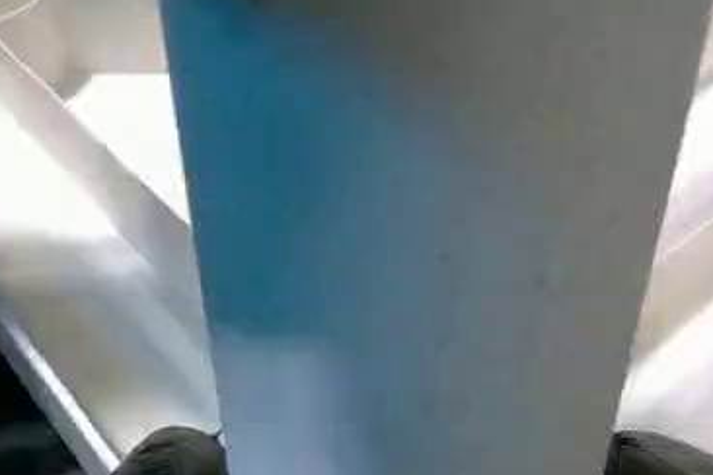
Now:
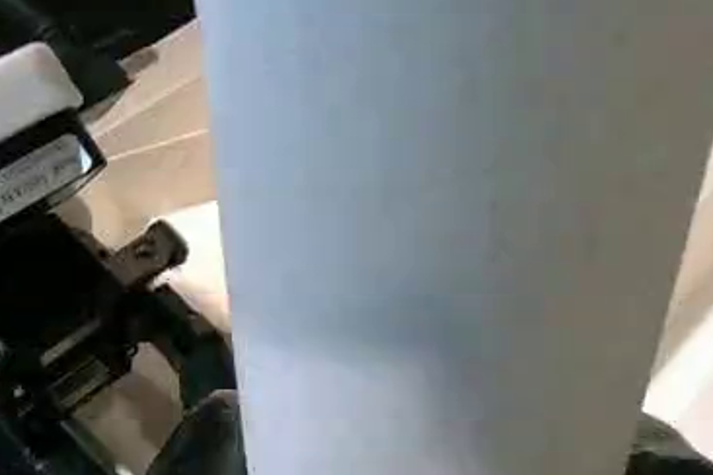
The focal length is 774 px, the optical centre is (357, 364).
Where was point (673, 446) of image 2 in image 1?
on the gripper
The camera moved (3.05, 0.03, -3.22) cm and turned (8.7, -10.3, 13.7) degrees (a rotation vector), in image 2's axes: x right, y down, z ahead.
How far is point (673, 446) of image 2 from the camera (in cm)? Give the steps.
Match in image 1: it moves with the camera, so can't triangulate
Estimated depth ~ 8.0 cm
